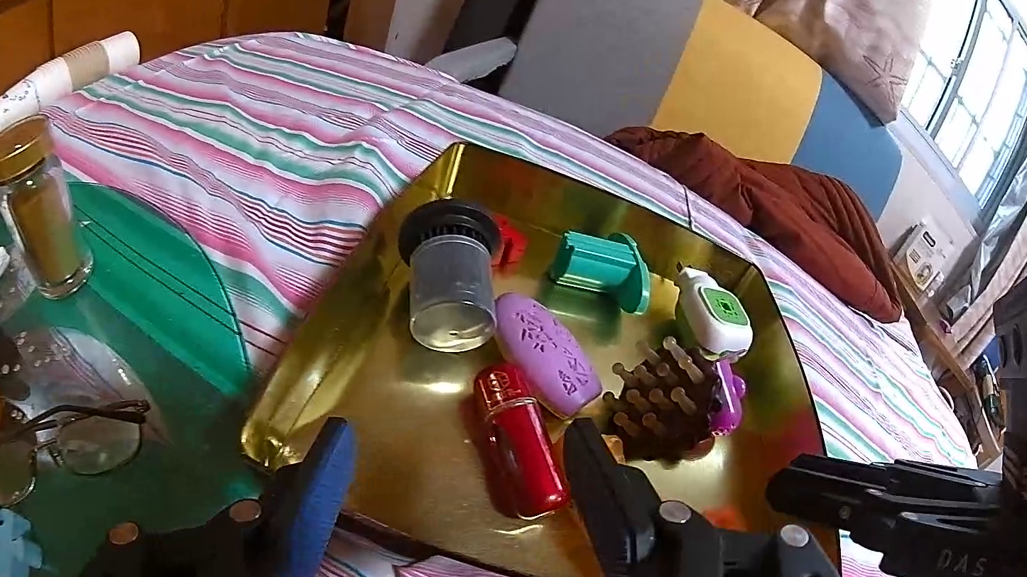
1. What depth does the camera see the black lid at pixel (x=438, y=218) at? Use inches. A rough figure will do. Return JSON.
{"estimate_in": 9}
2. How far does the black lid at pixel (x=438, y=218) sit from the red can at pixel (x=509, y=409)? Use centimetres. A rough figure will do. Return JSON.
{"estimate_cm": 10}
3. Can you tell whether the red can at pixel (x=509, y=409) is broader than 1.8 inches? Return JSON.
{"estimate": false}
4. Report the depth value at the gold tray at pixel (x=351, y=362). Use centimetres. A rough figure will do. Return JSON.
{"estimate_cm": 21}
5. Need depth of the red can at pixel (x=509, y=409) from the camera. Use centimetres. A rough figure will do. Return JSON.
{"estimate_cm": 18}
